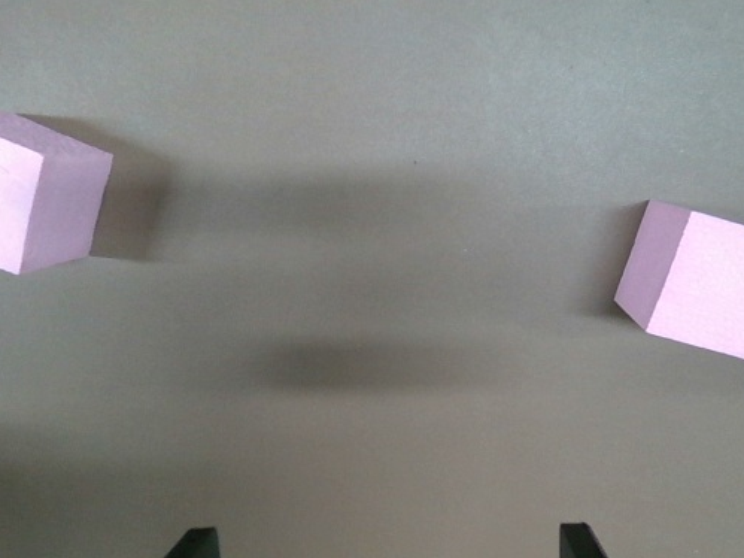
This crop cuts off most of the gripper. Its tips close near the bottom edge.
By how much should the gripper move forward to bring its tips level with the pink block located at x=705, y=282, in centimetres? 10.6 centimetres
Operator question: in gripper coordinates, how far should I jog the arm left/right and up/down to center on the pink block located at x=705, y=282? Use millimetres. right by 138 millimetres; up by 66 millimetres
